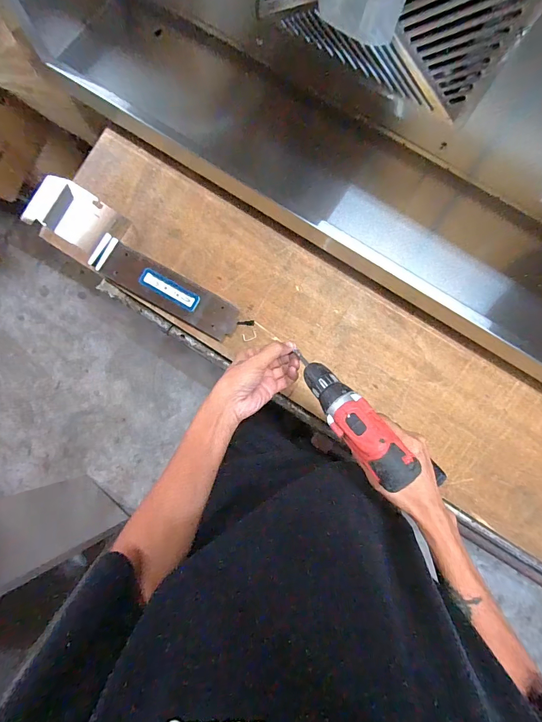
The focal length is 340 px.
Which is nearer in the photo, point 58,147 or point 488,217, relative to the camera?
point 488,217

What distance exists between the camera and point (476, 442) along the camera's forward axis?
63.0cm

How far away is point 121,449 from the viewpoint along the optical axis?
1405 millimetres

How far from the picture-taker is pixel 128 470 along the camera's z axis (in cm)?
141.0

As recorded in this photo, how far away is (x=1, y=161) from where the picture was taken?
42.43 inches

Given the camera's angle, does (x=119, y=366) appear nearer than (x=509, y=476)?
No

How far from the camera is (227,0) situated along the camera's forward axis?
778 millimetres

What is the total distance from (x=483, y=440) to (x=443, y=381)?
0.423ft

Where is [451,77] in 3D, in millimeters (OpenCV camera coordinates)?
(258, -405, 491)

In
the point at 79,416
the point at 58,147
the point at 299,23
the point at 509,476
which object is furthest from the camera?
the point at 79,416

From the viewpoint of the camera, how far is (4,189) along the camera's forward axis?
1.125 m

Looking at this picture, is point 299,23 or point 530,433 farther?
point 530,433

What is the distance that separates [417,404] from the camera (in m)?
0.641

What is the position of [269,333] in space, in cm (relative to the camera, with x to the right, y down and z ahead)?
(-0.2, -5.3, 66.0)

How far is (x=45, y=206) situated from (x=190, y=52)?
0.507 m

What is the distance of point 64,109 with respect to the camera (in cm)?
100.4

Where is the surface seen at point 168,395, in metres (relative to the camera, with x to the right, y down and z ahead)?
(-0.430, 0.145, 1.433)

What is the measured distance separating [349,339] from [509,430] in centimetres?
33.4

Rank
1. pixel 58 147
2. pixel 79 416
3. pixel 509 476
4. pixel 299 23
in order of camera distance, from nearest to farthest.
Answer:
1. pixel 299 23
2. pixel 509 476
3. pixel 58 147
4. pixel 79 416

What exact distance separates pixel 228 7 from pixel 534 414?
1.089m

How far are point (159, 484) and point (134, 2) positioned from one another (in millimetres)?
930

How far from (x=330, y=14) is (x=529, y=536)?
865mm

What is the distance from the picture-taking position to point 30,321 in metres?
1.457
